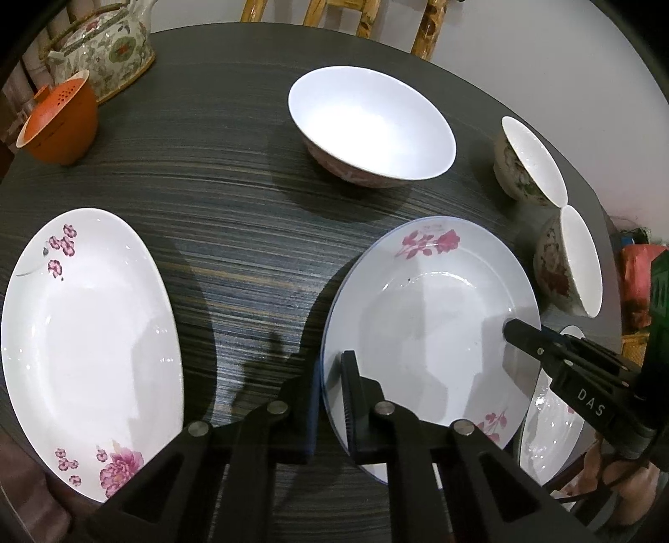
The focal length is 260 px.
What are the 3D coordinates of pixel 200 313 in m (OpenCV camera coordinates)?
(-0.070, 0.015, 0.126)

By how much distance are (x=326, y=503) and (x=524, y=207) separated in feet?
1.05

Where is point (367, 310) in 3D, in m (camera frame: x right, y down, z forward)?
(0.020, 0.013, 0.139)

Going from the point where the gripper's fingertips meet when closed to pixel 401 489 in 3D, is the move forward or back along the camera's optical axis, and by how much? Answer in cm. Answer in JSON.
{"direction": "back", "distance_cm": 8.6}

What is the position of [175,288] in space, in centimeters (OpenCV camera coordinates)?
(-8.6, 0.1, 12.5)

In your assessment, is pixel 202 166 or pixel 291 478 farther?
pixel 202 166

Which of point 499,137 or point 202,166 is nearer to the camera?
point 202,166

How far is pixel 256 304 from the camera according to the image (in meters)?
0.13

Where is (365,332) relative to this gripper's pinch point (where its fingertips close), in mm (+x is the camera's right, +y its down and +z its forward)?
(19, -10, 7)

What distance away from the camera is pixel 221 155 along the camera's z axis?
147mm

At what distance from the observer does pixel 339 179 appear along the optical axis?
0.530 feet

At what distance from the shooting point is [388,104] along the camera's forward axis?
151 millimetres

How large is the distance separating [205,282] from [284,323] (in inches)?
1.96

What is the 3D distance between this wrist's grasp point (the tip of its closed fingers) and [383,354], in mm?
31

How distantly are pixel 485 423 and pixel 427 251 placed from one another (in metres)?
0.13

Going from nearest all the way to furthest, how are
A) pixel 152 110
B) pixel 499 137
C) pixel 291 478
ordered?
pixel 291 478
pixel 152 110
pixel 499 137

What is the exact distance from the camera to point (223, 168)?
145 millimetres

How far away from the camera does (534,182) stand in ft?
0.51

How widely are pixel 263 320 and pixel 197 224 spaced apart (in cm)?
6.9

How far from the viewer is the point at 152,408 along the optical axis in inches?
4.21

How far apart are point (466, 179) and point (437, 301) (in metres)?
0.12

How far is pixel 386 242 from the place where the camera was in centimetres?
13.0

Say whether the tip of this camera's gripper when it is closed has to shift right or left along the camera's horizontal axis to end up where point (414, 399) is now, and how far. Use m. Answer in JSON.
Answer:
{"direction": "right", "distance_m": 0.051}

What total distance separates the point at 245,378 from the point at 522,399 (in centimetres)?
19.2

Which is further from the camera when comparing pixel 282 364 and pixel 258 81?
pixel 258 81

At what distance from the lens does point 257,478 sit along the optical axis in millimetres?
48

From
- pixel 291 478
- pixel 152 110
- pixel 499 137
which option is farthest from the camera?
pixel 499 137
